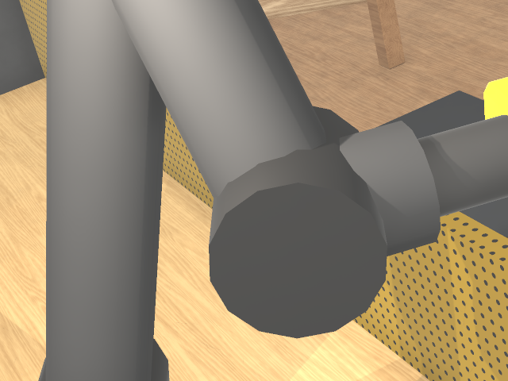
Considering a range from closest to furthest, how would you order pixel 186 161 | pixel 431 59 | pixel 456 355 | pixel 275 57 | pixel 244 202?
pixel 244 202 → pixel 275 57 → pixel 456 355 → pixel 186 161 → pixel 431 59

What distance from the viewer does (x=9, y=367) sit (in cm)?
110.1

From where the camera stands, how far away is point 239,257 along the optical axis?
0.587 metres

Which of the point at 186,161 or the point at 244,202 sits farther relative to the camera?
the point at 186,161

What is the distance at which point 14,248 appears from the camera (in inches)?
51.98

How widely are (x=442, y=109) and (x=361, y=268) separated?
1775 millimetres

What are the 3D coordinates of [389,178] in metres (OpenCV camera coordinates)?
(0.071, -0.006, 0.605)

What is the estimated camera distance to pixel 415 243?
62.6 centimetres

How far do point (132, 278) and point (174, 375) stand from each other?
33.0 centimetres

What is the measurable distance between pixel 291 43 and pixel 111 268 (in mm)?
2987

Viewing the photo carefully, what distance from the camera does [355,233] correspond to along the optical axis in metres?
0.579

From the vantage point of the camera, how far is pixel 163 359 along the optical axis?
2.721 ft

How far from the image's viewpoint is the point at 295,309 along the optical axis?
601 millimetres

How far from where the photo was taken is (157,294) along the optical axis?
45.57 inches

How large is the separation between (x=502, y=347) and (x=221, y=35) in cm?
34.0

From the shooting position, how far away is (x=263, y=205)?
0.572 meters

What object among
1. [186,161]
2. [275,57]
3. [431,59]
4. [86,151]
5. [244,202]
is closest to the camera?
[244,202]

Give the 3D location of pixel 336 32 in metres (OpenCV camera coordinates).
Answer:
(0.260, -0.500, 3.636)

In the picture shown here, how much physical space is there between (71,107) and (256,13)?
12.5 centimetres

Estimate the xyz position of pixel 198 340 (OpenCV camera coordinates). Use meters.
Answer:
(-0.052, 0.139, 1.068)

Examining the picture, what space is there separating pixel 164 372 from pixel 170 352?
24.1cm

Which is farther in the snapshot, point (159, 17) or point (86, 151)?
point (86, 151)
